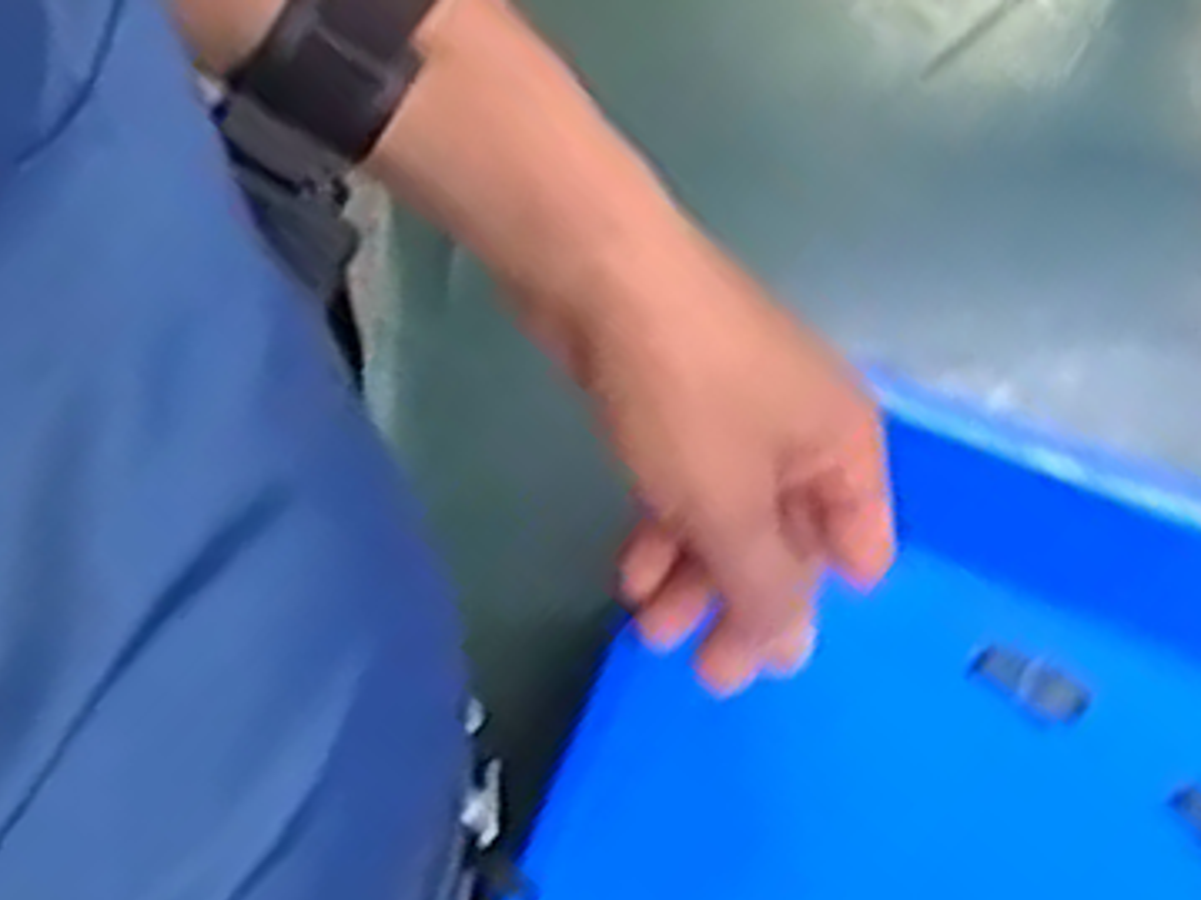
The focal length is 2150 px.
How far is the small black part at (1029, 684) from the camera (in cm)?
69.8
